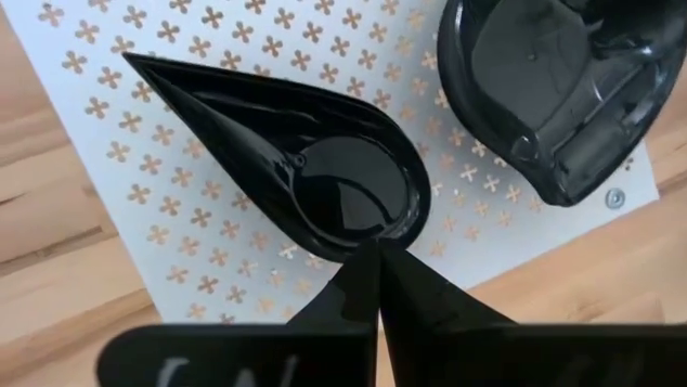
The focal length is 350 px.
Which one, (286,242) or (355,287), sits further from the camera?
(286,242)

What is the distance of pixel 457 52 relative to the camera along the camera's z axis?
0.359ft

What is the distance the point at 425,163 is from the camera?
140 mm

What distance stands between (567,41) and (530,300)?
0.261m

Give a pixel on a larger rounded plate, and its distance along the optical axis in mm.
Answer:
[551,97], 116 mm

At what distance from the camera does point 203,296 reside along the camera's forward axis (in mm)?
131

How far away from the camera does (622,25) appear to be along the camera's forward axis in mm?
118

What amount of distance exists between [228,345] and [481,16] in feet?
0.383

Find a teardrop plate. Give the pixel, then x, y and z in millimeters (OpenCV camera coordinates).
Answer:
(292, 151), at (-17, -14, 117)

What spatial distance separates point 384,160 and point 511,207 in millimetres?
64

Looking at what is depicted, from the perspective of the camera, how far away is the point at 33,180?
24.1 centimetres

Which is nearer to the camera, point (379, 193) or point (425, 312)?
point (425, 312)

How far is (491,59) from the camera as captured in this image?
0.362 feet

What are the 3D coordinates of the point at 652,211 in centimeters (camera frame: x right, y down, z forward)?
(29.0, 1.7, 32.1)

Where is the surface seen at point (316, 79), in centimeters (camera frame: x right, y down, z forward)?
(-1.0, -4.2, 13.2)

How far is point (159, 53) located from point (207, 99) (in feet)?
0.117

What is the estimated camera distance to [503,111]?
0.372 feet

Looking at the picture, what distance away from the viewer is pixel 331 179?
0.398 ft

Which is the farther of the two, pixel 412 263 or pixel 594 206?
pixel 594 206
